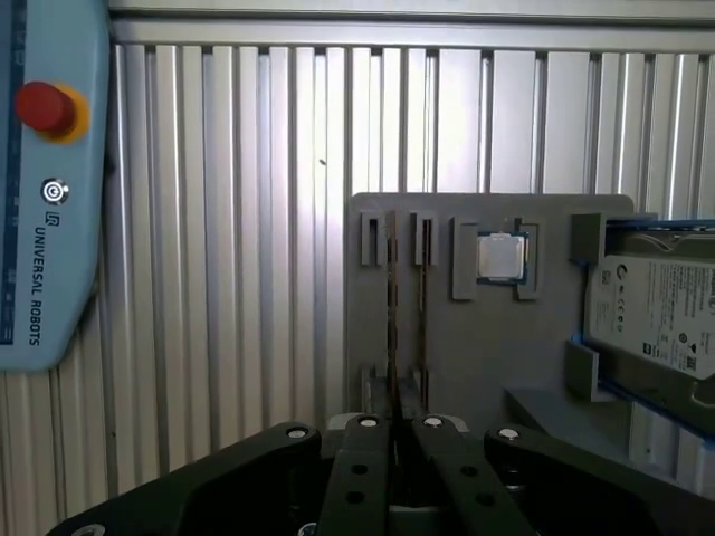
What's the distance to the surface at column 254, row 307 from the camera position? I need it in centimeters.
32.5 cm
Who's closer to the camera, the surface at column 179, row 486 or the surface at column 525, row 413?
the surface at column 179, row 486
the depth at the surface at column 456, row 41? I need it in centimeters.
31.0 cm
Distance, the surface at column 254, row 307 to the surface at column 511, row 259? I need it in centimeters.
18.7 cm
what depth is the surface at column 511, row 259 at
I need it in centimeters.
30.7 cm
Along the viewing direction, how far away is the surface at column 455, row 149? I need it in centimeters.
31.7 cm
What's the z-distance of the surface at column 683, row 519 from the camera? I need it in centimeters.
7.6 cm
